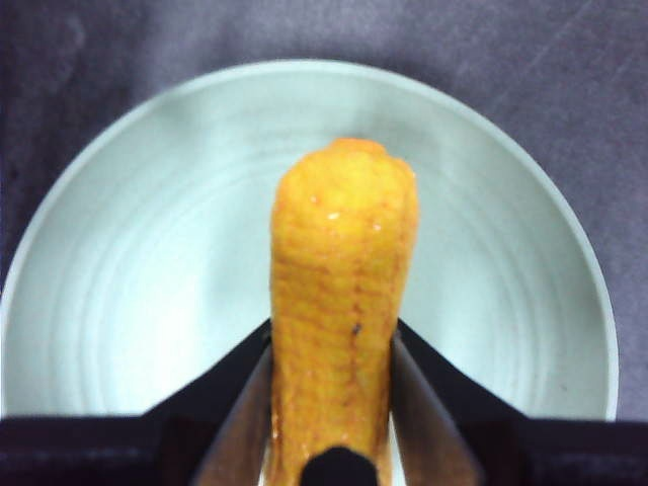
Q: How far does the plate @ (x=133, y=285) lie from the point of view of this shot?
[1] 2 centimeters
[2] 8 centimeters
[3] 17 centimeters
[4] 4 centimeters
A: 3
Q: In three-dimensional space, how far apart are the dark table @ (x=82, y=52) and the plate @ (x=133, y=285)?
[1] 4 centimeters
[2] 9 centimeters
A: 2
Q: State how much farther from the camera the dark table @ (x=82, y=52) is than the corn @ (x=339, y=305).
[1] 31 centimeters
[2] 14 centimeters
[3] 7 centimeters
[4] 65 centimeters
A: 3
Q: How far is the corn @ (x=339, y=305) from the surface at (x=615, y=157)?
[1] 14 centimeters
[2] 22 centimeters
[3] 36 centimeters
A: 1
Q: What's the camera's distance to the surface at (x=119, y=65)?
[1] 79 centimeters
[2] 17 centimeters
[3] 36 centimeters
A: 2
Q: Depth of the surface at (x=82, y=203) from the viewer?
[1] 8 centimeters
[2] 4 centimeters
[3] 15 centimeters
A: 3
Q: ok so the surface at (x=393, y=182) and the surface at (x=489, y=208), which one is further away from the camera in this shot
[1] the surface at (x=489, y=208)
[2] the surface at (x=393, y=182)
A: 1
